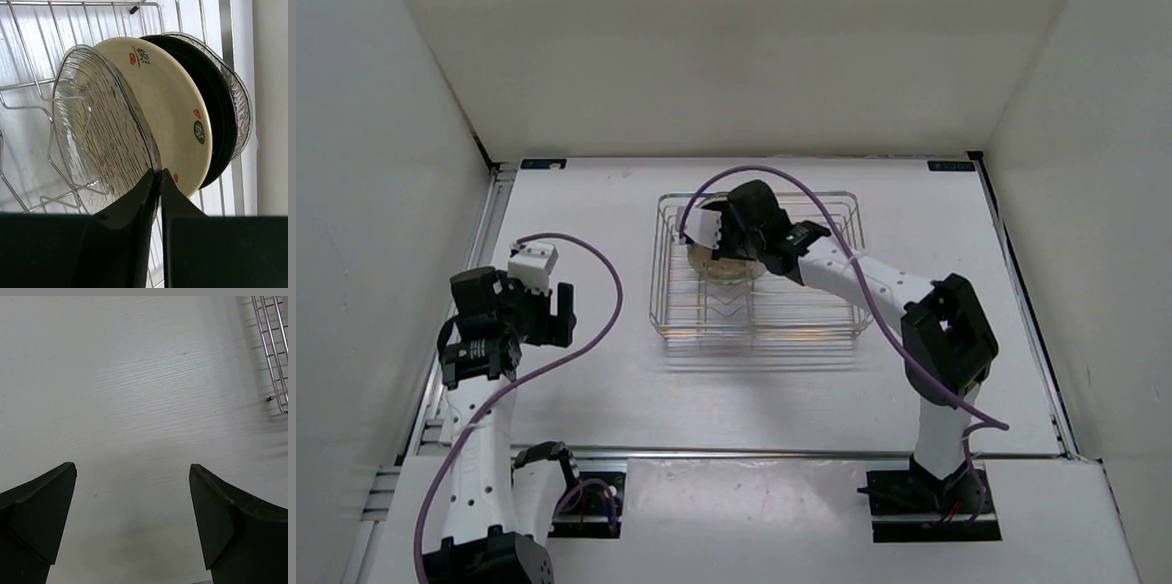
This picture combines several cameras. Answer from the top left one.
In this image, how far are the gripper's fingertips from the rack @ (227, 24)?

roughly 6.4 inches

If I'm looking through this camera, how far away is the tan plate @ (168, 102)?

roughly 7.2 inches

